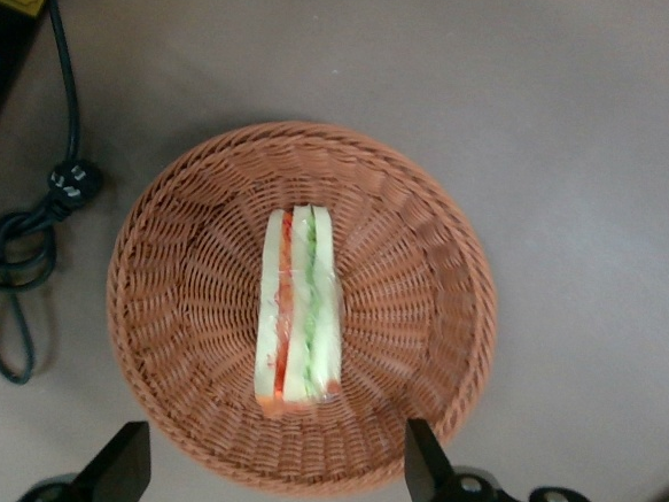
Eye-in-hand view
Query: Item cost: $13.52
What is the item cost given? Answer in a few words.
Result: $13.52
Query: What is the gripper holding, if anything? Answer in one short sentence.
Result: The gripper is open and isn't holding anything.
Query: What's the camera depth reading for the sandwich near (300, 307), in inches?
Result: 11.7 in
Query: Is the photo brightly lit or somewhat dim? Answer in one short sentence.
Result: The photo is somewhat dim, with soft, muted lighting.
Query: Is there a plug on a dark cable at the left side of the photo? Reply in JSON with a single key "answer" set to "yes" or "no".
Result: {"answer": "yes"}
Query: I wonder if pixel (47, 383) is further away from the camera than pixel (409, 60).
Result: yes
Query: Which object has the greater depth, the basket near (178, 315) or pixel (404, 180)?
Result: the basket near (178, 315)
